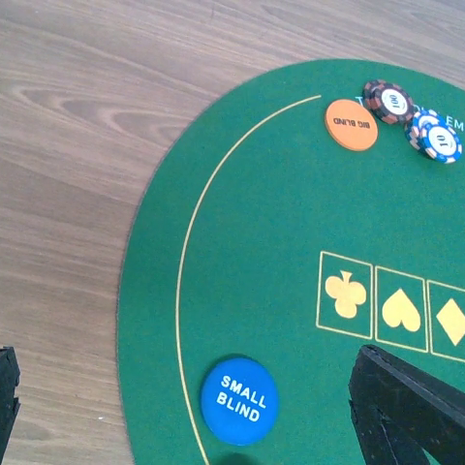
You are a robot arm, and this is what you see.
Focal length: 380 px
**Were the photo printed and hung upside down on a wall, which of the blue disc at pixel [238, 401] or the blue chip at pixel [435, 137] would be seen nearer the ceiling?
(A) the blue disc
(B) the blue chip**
(A)

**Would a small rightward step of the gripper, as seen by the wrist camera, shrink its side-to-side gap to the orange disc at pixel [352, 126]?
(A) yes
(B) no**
(A)

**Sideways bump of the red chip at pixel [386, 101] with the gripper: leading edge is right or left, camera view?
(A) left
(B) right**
(B)

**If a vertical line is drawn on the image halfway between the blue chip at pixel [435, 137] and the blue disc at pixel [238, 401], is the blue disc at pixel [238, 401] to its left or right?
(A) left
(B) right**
(A)

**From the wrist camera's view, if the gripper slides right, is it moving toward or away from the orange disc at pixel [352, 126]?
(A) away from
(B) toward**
(B)

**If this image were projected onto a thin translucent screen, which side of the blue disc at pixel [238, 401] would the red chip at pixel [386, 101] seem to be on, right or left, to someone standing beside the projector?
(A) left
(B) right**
(B)

